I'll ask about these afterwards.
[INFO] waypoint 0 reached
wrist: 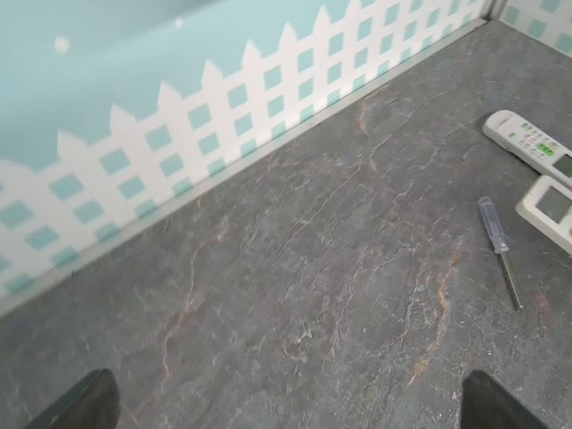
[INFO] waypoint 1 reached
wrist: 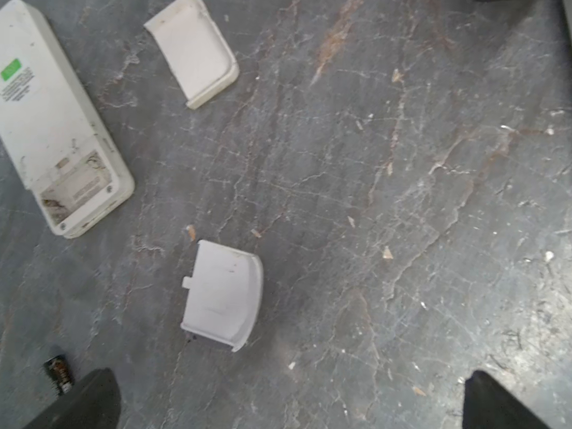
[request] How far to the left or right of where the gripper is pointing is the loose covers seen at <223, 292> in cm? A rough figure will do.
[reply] 3 to the left
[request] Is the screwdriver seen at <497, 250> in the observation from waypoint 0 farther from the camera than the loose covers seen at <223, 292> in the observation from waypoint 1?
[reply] yes
